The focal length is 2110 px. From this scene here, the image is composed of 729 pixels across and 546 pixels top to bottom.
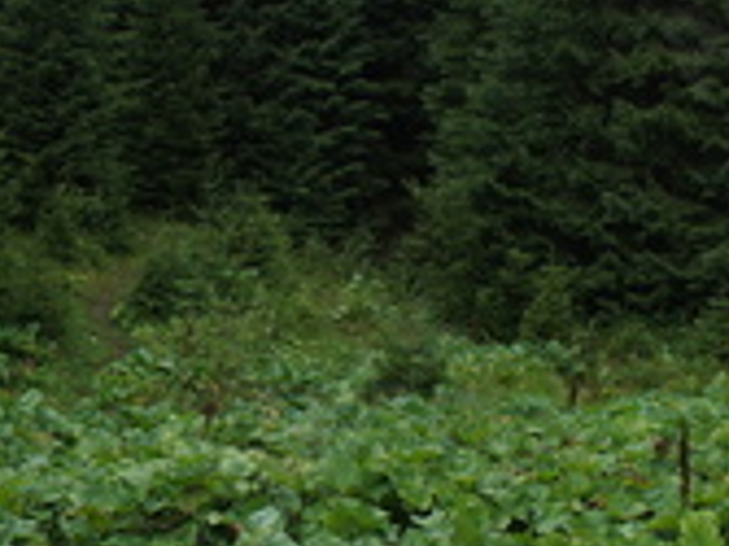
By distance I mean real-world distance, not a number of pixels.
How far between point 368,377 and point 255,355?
16.4ft

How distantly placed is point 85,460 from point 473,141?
19111mm

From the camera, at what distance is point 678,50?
30078 mm

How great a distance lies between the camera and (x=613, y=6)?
99.5 ft

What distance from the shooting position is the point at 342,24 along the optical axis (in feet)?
118

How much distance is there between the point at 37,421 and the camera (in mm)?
13754

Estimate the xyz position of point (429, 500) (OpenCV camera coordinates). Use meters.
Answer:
(0.27, 1.06, 10.16)

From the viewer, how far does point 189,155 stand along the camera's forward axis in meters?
35.5

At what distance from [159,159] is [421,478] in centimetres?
2524

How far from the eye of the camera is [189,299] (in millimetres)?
29626

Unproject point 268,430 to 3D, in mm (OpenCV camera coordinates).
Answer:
(-601, 934, 12697)

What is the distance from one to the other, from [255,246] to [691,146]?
6903 millimetres

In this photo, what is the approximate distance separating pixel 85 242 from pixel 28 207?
3.54 feet

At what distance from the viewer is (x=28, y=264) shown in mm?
29466

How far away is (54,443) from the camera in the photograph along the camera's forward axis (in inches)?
496

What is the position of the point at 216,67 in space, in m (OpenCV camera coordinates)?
(-2.64, -3.55, 36.77)

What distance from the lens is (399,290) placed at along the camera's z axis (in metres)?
31.9
